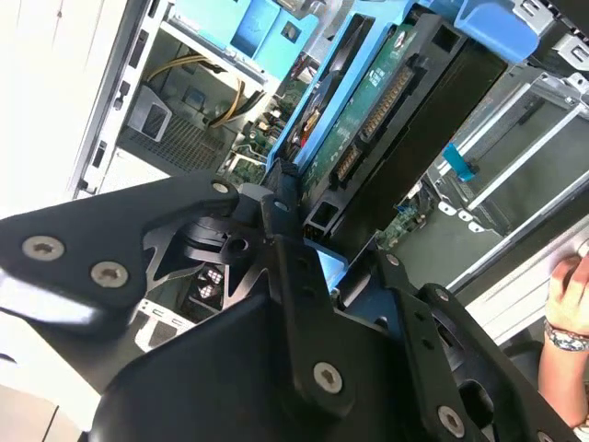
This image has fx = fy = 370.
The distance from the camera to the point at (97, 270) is 6.7 centimeters.
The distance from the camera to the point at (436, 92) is 10.0 centimeters.
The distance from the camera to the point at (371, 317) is 10.6 centimeters.
